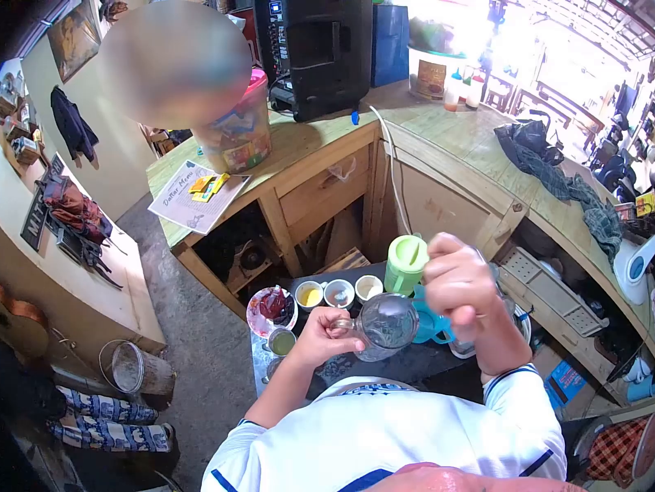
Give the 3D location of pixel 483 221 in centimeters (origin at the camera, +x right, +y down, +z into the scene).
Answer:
(52.0, -8.0, 72.5)

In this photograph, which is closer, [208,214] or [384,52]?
[208,214]

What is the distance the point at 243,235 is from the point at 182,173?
34.6 cm

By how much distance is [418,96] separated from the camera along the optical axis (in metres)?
0.909

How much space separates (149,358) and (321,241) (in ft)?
4.429

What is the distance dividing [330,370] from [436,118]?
36.82 inches

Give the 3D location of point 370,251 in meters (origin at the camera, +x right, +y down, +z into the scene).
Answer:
(0.245, 0.031, 1.430)

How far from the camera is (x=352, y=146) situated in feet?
2.650

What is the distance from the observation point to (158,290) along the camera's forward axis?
5.745ft

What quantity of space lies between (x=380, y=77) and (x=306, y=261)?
89.7cm

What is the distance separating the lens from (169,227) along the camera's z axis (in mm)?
606

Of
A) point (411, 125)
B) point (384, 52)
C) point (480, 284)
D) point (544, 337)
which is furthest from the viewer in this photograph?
point (544, 337)

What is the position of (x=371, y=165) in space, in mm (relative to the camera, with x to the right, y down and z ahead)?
(177, -326, 979)

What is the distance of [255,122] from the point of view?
0.601m

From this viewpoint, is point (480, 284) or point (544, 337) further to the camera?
point (544, 337)

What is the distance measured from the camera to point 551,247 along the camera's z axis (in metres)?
0.748

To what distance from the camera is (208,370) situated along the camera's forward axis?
1404 mm

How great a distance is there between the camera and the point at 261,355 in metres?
0.702

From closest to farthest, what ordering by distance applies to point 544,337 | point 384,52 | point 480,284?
point 480,284, point 384,52, point 544,337

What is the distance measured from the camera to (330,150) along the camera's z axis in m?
0.762

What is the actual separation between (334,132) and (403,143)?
0.255 meters

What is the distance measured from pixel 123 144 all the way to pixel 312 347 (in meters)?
3.258
